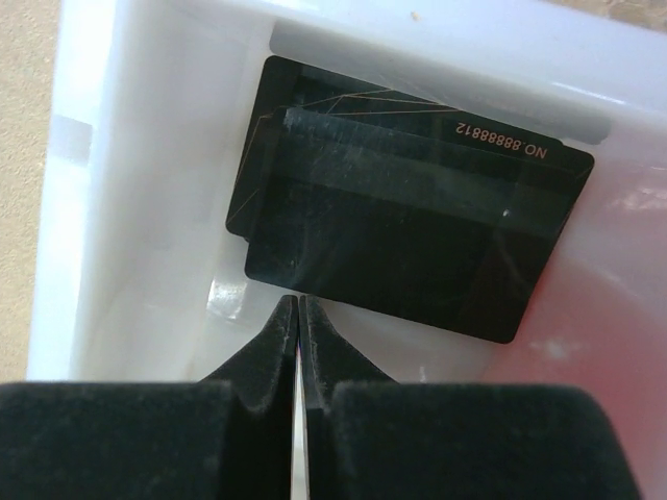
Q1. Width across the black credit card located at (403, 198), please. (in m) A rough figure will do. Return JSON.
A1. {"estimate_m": 0.06}

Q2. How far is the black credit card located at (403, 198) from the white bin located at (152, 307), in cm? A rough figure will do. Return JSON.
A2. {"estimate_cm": 9}

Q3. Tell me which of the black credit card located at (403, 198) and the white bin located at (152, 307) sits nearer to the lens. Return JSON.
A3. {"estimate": "black credit card"}

